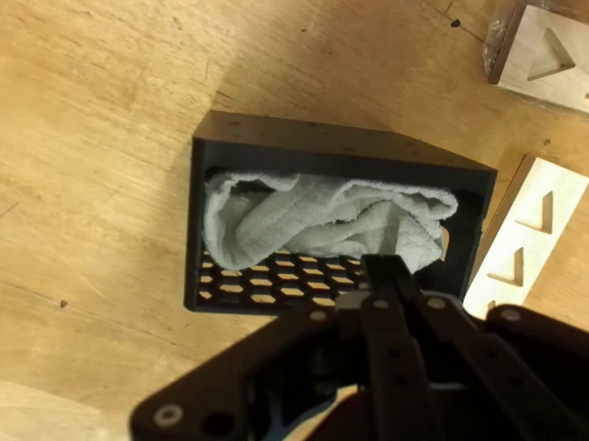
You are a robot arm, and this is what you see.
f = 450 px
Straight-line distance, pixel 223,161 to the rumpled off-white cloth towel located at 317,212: 65 mm.
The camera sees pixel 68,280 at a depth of 326 mm.
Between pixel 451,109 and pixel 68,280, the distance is 302 mm.
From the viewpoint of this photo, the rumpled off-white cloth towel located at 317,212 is 225 mm away.
